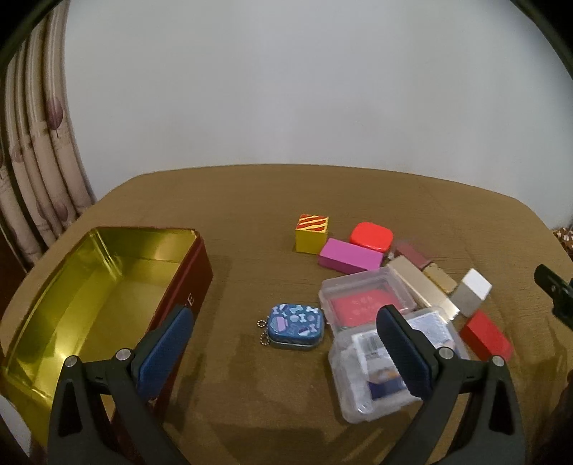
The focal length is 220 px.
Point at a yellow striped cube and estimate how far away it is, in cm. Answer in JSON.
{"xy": [311, 233], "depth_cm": 26.8}
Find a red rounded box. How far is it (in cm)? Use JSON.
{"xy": [365, 233], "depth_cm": 28.1}
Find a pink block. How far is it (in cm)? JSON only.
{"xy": [345, 257], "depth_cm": 25.2}
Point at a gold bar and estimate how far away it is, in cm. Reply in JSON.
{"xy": [422, 289], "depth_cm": 20.4}
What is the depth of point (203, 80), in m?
0.378
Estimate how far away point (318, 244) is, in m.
0.272
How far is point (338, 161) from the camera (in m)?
0.474
